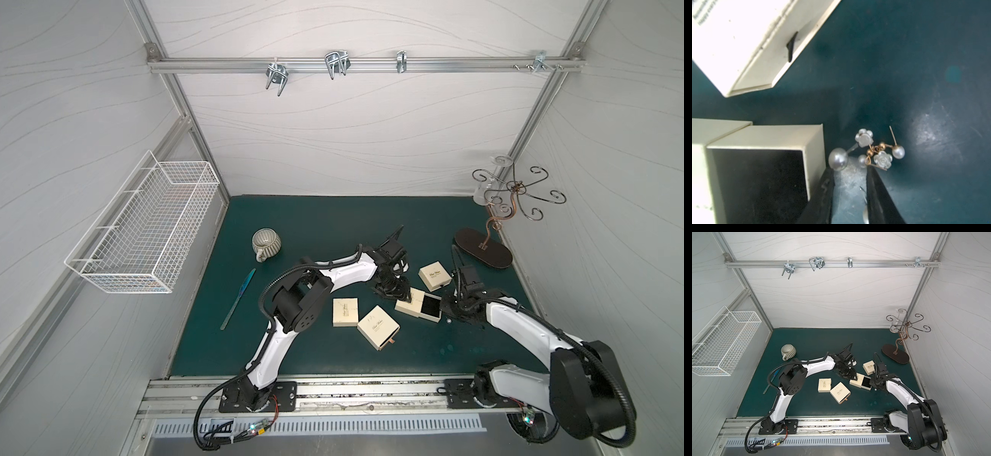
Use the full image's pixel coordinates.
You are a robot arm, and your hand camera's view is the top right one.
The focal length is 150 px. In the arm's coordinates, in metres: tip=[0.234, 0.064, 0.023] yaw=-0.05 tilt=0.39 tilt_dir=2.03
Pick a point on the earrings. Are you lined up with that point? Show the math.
Earrings: pixel (874, 152)
Where the gripper would land: (847, 166)
Offset right in the image ≈ 0.019 m
Offset up in the image ≈ 0.010 m
Image right, in the arm's axes = (cos(yaw), sin(yaw)) = (cos(-0.05), sin(-0.05)) = (0.999, -0.050)
Image up, in the arm's axes = (-sin(yaw), cos(yaw)) = (0.050, 0.999)
Move = offset right × image right + offset up × image up = 0.019 × (0.999, -0.050) + 0.010 × (0.050, 0.999) = (0.019, 0.009) m
New position = tip + move = (0.234, 0.064) + (0.019, 0.009) = (0.253, 0.073) m
Distance to move = √(0.019² + 0.009²) = 0.021 m
Lined up (within 0.02 m)? 0.021 ≥ 0.02, so no
